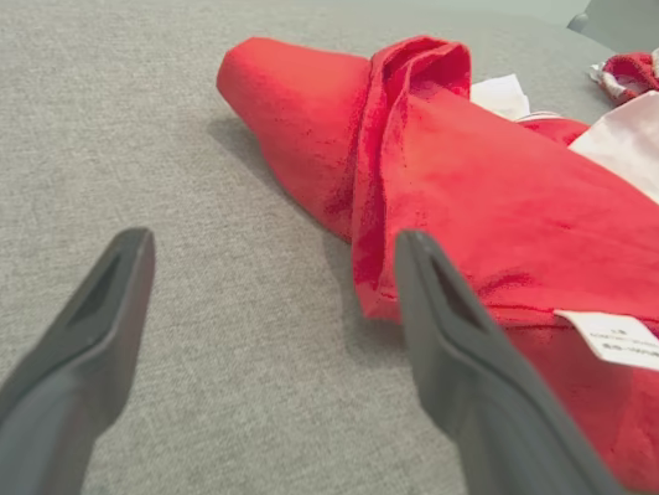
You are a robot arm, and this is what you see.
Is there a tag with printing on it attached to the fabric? Yes, a white tag with printing on it is attached near the right side.
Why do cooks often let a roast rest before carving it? Resting lets the juices settle back into the meat so fewer run out when it's sliced.
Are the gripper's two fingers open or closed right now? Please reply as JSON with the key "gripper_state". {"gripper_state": "open"}
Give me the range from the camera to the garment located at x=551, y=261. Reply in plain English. From the lens, the garment located at x=551, y=261 is about 20.7 cm away.
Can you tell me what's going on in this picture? Two dark gripper fingers reach over a gray surface where a crumpled piece of bright red fabric lies, with some white and patterned cloth behind it.
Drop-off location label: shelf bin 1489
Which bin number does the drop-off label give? Bin 1489
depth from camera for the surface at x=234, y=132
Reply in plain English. The depth of the surface at x=234, y=132 is 26.3 cm.
